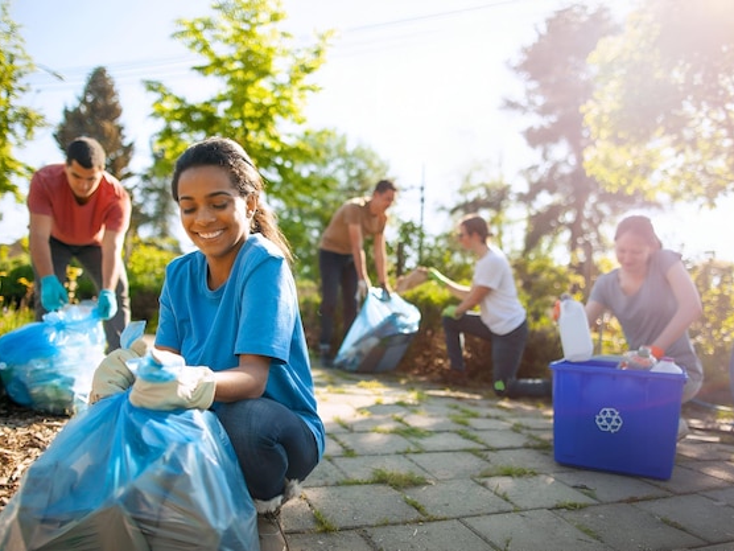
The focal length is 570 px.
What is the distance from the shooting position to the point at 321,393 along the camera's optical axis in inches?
158

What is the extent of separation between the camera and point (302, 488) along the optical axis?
2148mm

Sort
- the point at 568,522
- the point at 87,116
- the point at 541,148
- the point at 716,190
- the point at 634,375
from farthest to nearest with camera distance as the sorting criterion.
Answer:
the point at 87,116, the point at 541,148, the point at 716,190, the point at 634,375, the point at 568,522

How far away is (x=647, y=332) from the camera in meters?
3.15

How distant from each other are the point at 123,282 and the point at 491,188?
20727mm

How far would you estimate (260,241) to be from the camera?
5.25 feet

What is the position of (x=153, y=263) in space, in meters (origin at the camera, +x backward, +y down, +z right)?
(-13.04, -0.27, -4.95)

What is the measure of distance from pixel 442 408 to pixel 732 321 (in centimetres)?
318

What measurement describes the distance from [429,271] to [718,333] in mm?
2697

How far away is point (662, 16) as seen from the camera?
6652 millimetres

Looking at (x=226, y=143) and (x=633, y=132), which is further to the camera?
(x=633, y=132)

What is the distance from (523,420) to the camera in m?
3.64

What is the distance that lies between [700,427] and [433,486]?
91.8 inches

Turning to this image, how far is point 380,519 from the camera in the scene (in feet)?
6.24

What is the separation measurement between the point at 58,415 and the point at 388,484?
173cm

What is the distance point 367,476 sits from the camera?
7.66ft

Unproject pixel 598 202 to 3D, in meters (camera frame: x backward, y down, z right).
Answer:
(-21.57, -2.74, 8.73)

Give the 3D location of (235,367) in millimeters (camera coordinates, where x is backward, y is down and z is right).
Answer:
(-1413, 232, -330)

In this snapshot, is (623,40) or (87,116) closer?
(623,40)

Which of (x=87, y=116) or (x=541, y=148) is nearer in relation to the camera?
(x=541, y=148)

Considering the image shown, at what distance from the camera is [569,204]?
21101 mm

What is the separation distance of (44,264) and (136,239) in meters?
15.5

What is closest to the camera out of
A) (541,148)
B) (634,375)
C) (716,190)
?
(634,375)
